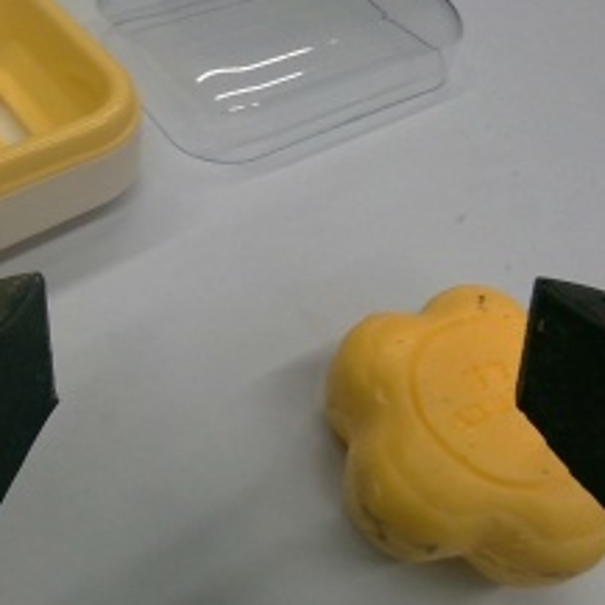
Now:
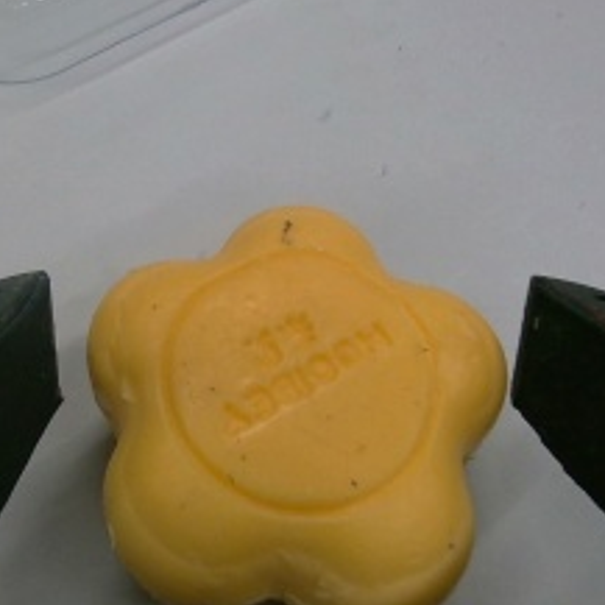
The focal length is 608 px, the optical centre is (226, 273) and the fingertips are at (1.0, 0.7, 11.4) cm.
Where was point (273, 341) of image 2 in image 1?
[481, 374]
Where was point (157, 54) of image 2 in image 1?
[335, 155]
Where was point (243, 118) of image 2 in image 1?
[400, 214]
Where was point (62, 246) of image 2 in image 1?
[270, 293]
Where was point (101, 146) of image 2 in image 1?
[294, 221]
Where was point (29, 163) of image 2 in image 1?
[240, 226]
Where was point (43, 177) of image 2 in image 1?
[252, 238]
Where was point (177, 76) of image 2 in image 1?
[349, 174]
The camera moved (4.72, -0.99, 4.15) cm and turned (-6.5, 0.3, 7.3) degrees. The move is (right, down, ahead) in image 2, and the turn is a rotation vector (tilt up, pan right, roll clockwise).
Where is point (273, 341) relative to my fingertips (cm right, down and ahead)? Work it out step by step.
Same point in image 1: (481, 374)
Lens distortion: small
With the camera's turn undone = (481, 374) rotated by (6.5, -0.3, -7.3) degrees = (481, 272)
Shift in x = 481 - 273 = 208 px
Pixels from centre = 481 - 226 = 255 px
Depth = (focal length × move right - pixels from centre × move ahead) / shift = (608 × 4.72 - 255 × 4.15) / 208 = (2869.76 - 1058.25) / 208 = 1811.51 / 208 = 8.7 cm
Right of the camera = (x - centre x) × depth / focal length = (273 - 226) × 8.7 / 608 = 0.7 cm
Down from the camera = (y - centre y) × depth / focal length = (341 - 273) × 8.7 / 608 = 1.0 cm
From the fingertips = (right, down, depth) - fingertips = (0.7, 1.0, 8.7) - (1.0, 0.7, 11.4) = (-0.3, 0.3, -2.7) cm
Between the fingers? maybe
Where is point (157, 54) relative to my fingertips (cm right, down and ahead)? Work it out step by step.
Same point in image 1: (335, 155)
Lens distortion: small
With the camera's turn undone = (335, 155) rotated by (6.5, -0.3, -7.3) degrees = (314, 69)
Shift in x = 314 - 157 = 157 px
Pixels from centre = 314 - 226 = 88 px
Depth = (focal length × move right - pixels from centre × move ahead) / shift = (608 × 4.72 - 88 × 4.15) / 157 = (2869.76 - 365.2) / 157 = 2504.56 / 157 = 16.0 cm
Right of the camera = (x - centre x) × depth / focal length = (157 - 226) × 16.0 / 608 = -1.8 cm
Down from the camera = (y - centre y) × depth / focal length = (54 - 273) × 16.0 / 608 = -5.8 cm
From the fingertips = (right, down, depth) - fingertips = (-1.8, -5.8, 16.0) - (1.0, 0.7, 11.4) = (-2.8, -6.5, 4.6) cm
Between the fingers? no
